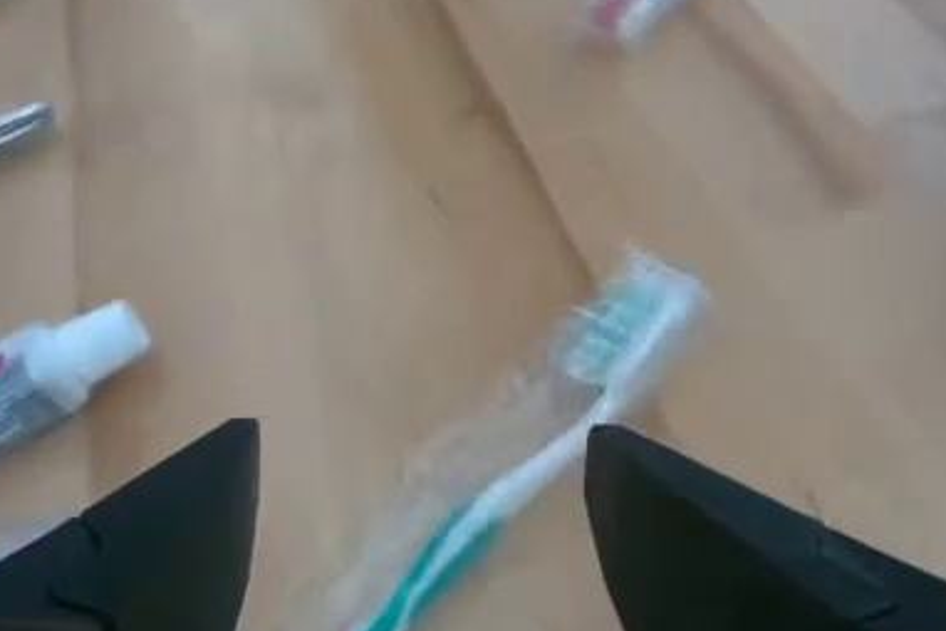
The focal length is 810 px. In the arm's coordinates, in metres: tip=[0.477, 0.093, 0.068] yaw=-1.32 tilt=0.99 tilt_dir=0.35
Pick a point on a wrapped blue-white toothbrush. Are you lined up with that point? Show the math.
Wrapped blue-white toothbrush: pixel (506, 483)
Where the gripper would land if lowered straight down: (468, 610)
Gap right in the image ≈ 0.011 m
Gap up in the image ≈ 0.026 m
Image right, in the arm's axes = (cos(yaw), sin(yaw)) = (cos(-1.32), sin(-1.32)) = (0.248, -0.969)
Image up, in the arm's axes = (-sin(yaw), cos(yaw)) = (0.969, 0.248)
Move = gap right * image right + gap up * image up = 0.011 * (0.248, -0.969) + 0.026 * (0.969, 0.248) = (0.028, -0.004) m
New position = tip + move = (0.477, 0.093) + (0.028, -0.004) = (0.505, 0.089) m
Length of the move = sqrt(0.028^2 + (-0.004)^2) = 0.028 m
Lined up (within 0.02 m)? 0.028 >= 0.02, so no
